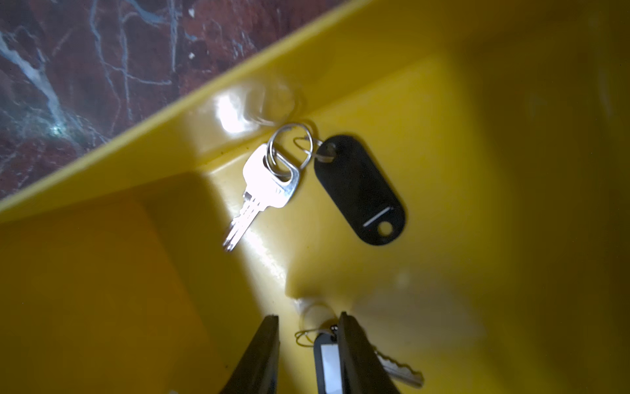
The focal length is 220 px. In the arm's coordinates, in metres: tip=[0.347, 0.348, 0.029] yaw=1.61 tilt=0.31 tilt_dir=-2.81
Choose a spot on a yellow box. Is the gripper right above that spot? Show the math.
Yellow box: at (480, 93)
Spot straight below the gripper: (311, 303)
Error right in the image ≈ 0.064 m
Error up in the image ≈ 0.089 m
Image right, in the arm's axes = (cos(yaw), sin(yaw)) = (cos(1.61), sin(1.61)) = (-0.039, 0.999)
Image up, in the arm's axes = (-sin(yaw), cos(yaw)) = (-0.999, -0.039)
Move = error right * image right + error up * image up = 0.064 * (-0.039, 0.999) + 0.089 * (-0.999, -0.039) = (-0.091, 0.060) m
New position = tip + move = (0.347, 0.348) + (-0.091, 0.060) = (0.256, 0.408) m
Distance to move = sqrt((-0.091)^2 + 0.060^2) = 0.109 m
Lined up (within 0.02 m)? 0.109 >= 0.02, so no
